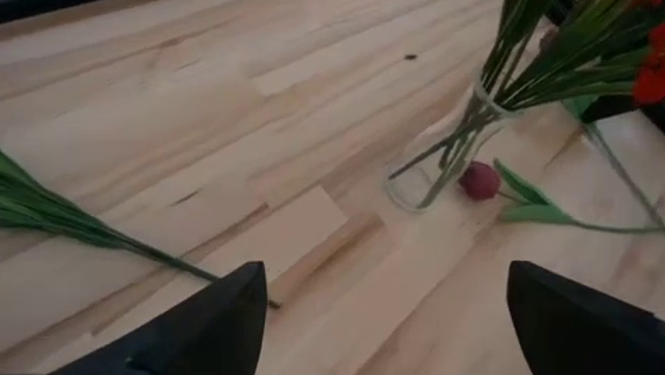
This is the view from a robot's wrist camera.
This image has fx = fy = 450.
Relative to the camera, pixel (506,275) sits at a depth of 43.2 cm.
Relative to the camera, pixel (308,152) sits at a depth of 41.7 cm.
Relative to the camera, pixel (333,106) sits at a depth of 45.4 cm.
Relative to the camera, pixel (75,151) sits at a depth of 34.2 cm.
